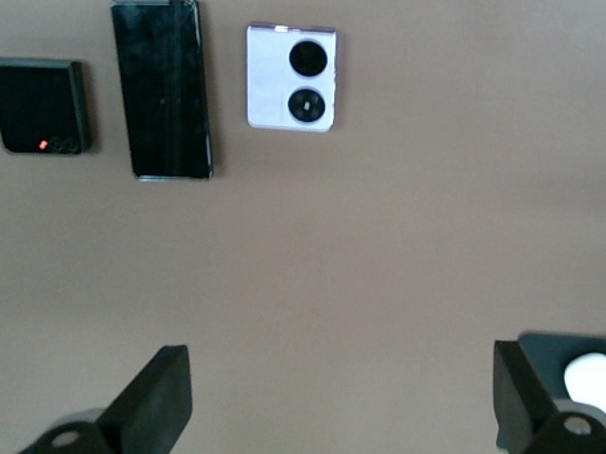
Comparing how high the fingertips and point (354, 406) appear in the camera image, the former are higher.
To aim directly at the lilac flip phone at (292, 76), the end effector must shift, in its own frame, up.
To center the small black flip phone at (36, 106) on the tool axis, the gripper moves 0.286 m to the left and 0.082 m up.
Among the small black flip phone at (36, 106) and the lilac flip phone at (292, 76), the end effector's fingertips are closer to the lilac flip phone.
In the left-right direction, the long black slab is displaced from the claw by 0.176 m to the left.
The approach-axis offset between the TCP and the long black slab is 0.286 m.
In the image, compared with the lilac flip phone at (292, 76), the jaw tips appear lower.
